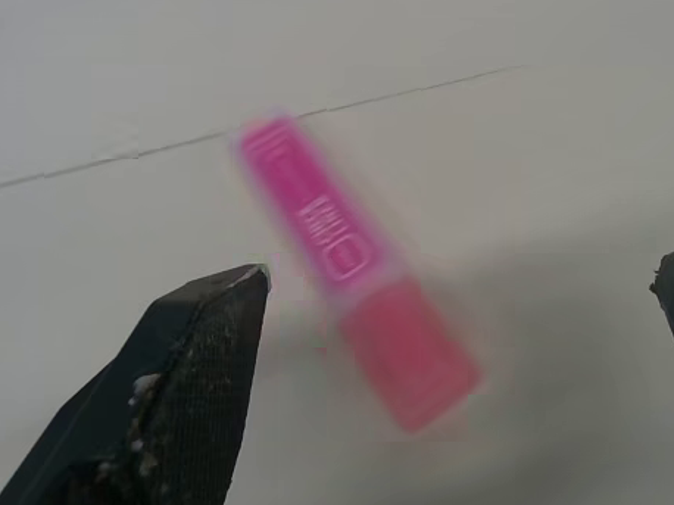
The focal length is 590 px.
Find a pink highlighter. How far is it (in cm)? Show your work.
Position in the image: (356, 252)
Opposite edges: (321, 288), (387, 241)
Apparent span = √((387 − 321)² + (288 − 241)²) = 81 px
True span ≈ 2.3 cm
Distance = focal length × true span / apparent span = 590 × 2.3 / 81 = 16.8 cm
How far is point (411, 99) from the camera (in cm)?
19.4
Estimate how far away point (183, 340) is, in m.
0.068
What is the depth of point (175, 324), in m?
0.071
